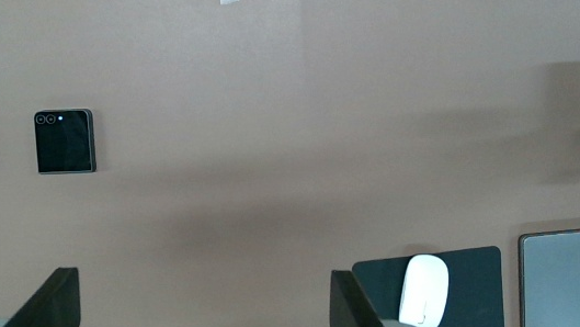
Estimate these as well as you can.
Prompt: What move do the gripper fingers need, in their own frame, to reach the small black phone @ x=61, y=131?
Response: To get to the small black phone @ x=61, y=131: 0.215m to the left, 0.012m up and 0.395m forward.

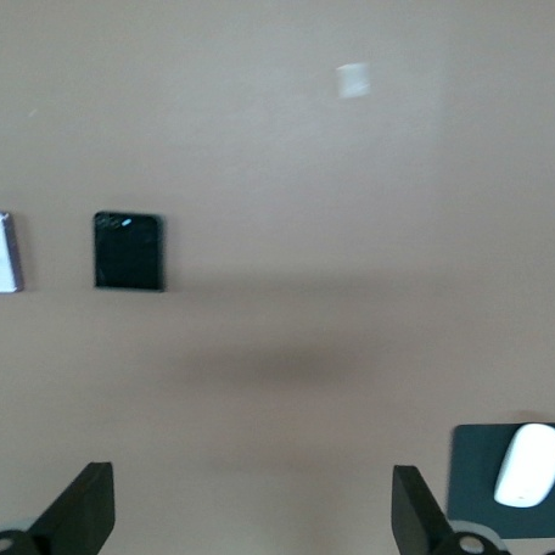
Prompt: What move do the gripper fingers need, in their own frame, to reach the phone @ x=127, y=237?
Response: To get to the phone @ x=127, y=237: 0.155m to the left, 0.095m up and 0.341m forward.

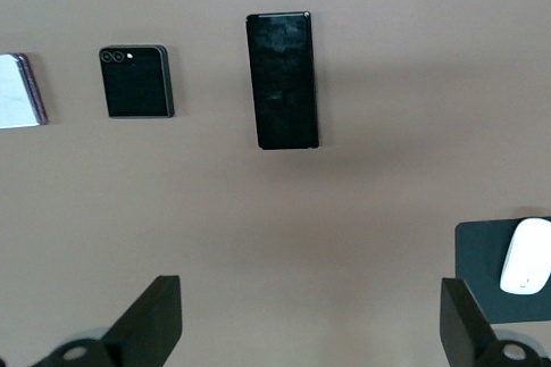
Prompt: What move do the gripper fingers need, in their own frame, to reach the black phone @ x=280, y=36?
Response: To get to the black phone @ x=280, y=36: 0.056m to the left, 0.127m up and 0.332m forward.

